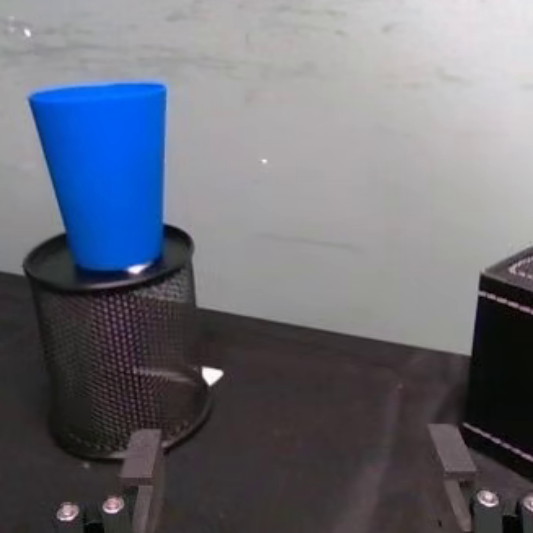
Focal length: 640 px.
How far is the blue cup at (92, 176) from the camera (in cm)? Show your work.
True span ≈ 5.0 cm
Edges: (51, 176), (162, 176)
Span in the image = 162 − 51 = 111 px
Distance from the camera = focal length × true span / span in the image = 640 × 5.0 / 111 = 28.8 cm
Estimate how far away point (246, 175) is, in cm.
73.0
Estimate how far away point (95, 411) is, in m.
0.313
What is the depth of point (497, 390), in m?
0.297
